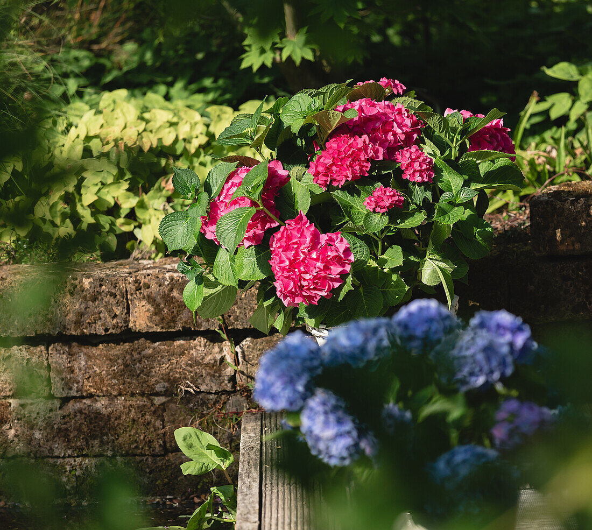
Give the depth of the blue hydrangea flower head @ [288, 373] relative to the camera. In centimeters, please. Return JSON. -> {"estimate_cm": 113.8}
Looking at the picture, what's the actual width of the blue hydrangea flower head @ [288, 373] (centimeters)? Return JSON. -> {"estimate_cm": 11.8}
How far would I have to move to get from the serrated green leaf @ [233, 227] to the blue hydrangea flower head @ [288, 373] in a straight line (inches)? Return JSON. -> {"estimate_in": 18.7}
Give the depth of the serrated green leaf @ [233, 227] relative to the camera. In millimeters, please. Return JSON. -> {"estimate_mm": 1543}
